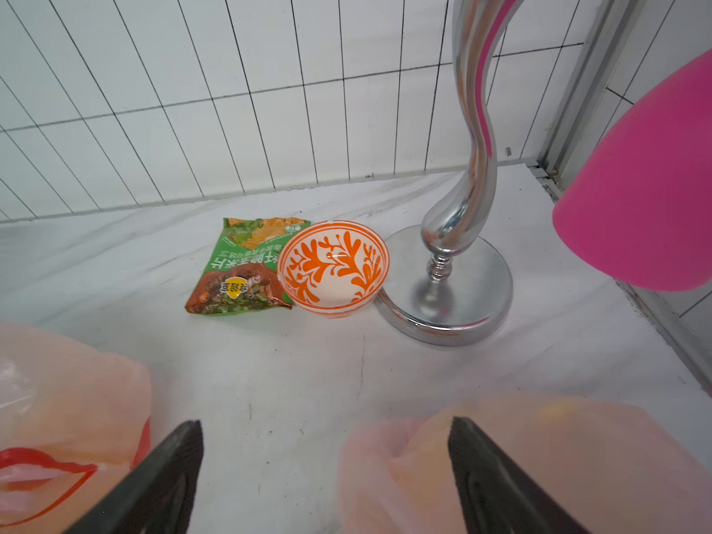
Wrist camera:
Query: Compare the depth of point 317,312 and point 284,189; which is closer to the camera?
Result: point 317,312
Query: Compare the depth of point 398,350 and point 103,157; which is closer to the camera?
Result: point 398,350
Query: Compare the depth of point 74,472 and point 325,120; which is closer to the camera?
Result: point 74,472
